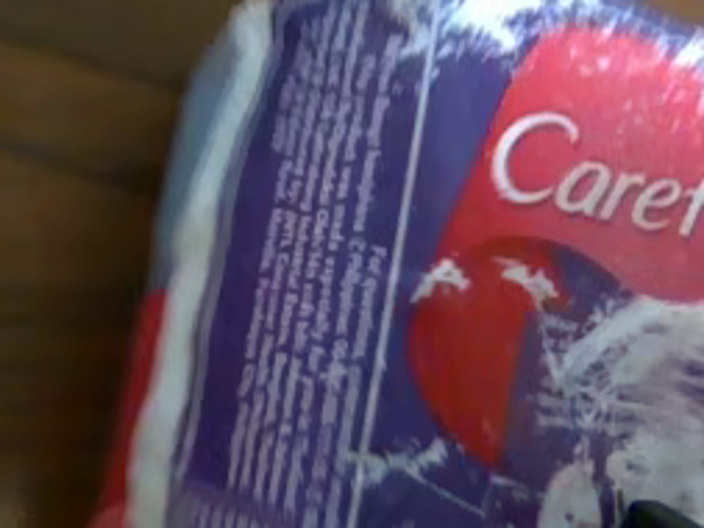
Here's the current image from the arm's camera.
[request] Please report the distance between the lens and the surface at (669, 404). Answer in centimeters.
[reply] The surface at (669, 404) is at a depth of 9.4 cm.
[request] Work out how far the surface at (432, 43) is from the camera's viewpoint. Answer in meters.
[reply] Relative to the camera, the surface at (432, 43) sits at a depth of 0.082 m.
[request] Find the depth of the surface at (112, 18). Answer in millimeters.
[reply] The distance between the lens and the surface at (112, 18) is 122 mm.
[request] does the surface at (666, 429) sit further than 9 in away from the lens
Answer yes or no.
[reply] No.
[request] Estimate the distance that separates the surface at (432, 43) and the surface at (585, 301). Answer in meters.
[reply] Taking depth into account, the surface at (432, 43) and the surface at (585, 301) are 0.028 m apart.
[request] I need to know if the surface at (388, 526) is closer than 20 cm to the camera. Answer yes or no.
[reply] Yes.
